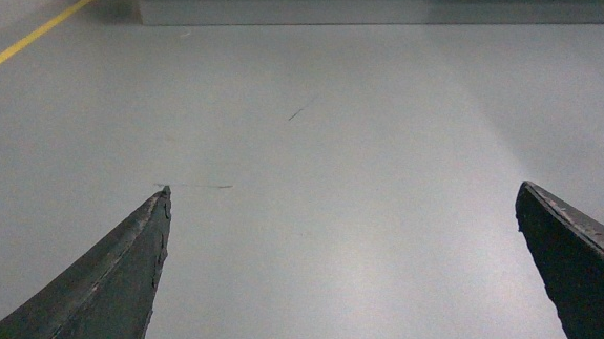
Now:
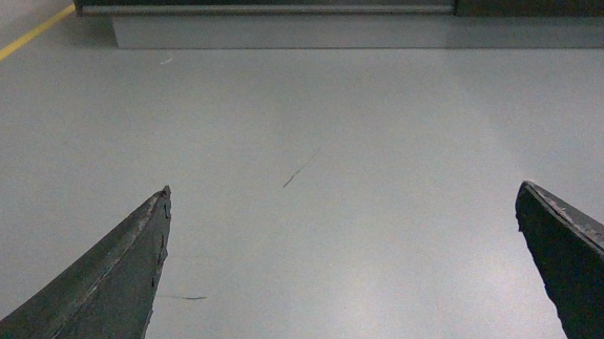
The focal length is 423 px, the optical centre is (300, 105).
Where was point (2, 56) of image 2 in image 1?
[40, 32]
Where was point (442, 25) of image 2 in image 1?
[424, 4]
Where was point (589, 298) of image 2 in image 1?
on the gripper
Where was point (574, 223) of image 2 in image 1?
on the gripper
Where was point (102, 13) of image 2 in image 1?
out of view
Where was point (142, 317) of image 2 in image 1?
on the gripper
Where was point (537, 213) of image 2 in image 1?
on the gripper
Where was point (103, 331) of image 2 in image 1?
on the gripper
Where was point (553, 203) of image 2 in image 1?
on the gripper
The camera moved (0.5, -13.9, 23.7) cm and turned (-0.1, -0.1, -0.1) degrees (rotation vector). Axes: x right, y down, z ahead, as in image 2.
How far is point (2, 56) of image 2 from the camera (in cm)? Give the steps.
In image 1: (40, 32)
Lens distortion: small
Corrected for the turn = (40, 32) rotated by (0.1, 0.1, 0.1) degrees = (41, 31)
Parallax in x = 41 - 2 = 39 px
Pixels from centre = 41 - 300 = -259 px
Depth = (focal length * move right - pixels from centre * move ahead) / parallax = (423 * 0.5 - (-259) * 23.7) / 39 = (211.5 - (-6138.3)) / 39 = 6349.8 / 39 = 162.8 cm
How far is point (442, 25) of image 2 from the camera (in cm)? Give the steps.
In image 1: (424, 4)
Lens distortion: small
Corrected for the turn = (424, 4) rotated by (0.1, 0.1, 0.1) degrees = (425, 3)
Parallax in y = 3 - 25 = -22 px
Pixels from centre = 3 - 105 = -102 px
Depth = (focal length * move down - pixels from centre * move ahead) / parallax = (423 * (-13.9) - (-102) * 23.7) / (-22) = (-5879.7 - (-2417.4)) / (-22) = -3462.3 / (-22) = 157.4 cm
